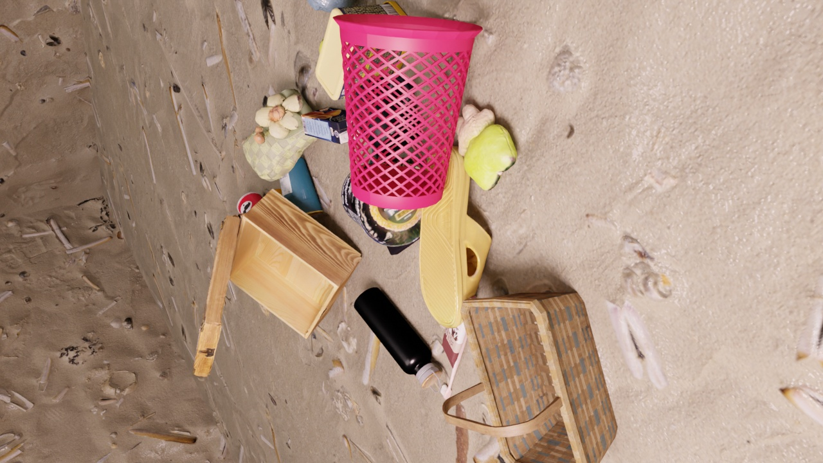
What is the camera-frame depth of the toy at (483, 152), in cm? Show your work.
Opposite edges: (487, 108), (487, 190)
Actual span across the line of sight ~ 11.0 cm
Apparent span = 190 - 108 = 82 px
Focal length ~ 590 px
Depth = focal length * actual span / apparent span = 590 * 11.0 / 82 = 79.1 cm
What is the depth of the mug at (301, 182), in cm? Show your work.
Opposite edges: (300, 157), (320, 212)
Actual span across the line of sight ~ 12.3 cm
Apparent span = sqrt((320 - 300)**2 + (212 - 157)**2) = 59 px
Depth = focal length * actual span / apparent span = 590 * 12.3 / 59 = 123.0 cm
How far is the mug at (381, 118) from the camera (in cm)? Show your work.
Opposite edges: (389, 68), (389, 164)
Actual span across the line of sight ~ 14.5 cm
Apparent span = 164 - 68 = 96 px
Depth = focal length * actual span / apparent span = 590 * 14.5 / 96 = 89.1 cm
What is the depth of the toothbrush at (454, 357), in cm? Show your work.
Opposite edges: (458, 328), (440, 393)
Actual span across the line of sight ~ 11.6 cm
Apparent span = sqrt((458 - 440)**2 + (393 - 328)**2) = 67 px
Depth = focal length * actual span / apparent span = 590 * 11.6 / 67 = 102.1 cm
